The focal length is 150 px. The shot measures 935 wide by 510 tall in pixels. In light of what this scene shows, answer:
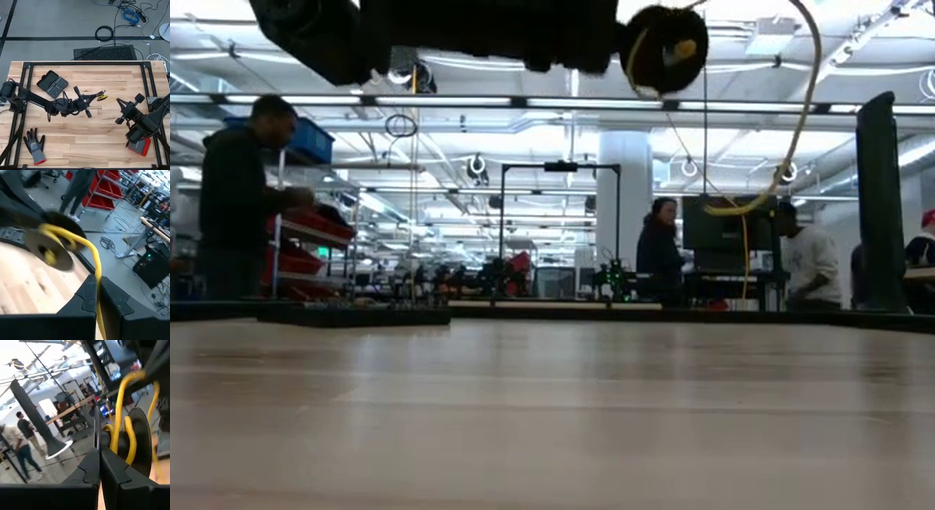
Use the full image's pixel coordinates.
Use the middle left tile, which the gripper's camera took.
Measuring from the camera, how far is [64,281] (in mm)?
501

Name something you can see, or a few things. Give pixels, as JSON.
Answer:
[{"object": "cord", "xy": [98, 268]}]

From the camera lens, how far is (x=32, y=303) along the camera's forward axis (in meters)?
0.383

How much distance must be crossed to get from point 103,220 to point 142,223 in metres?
1.643

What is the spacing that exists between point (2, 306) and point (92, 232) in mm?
2719

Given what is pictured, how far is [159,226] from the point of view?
234.4cm

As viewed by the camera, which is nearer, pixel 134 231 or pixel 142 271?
pixel 142 271

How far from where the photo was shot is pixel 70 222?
0.168 meters

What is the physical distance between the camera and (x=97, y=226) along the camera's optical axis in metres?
3.273

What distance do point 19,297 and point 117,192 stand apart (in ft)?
12.056

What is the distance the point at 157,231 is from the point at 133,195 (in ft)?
9.543

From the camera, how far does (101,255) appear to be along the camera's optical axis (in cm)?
243.3

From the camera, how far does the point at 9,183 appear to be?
0.587 ft

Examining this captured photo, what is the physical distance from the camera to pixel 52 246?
0.517ft

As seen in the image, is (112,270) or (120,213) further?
(120,213)

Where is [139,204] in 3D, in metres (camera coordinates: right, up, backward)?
(1.641, 1.515, -4.618)

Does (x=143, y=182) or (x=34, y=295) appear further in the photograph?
(x=143, y=182)

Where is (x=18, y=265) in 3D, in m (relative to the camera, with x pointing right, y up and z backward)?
(-0.197, -0.030, -0.452)
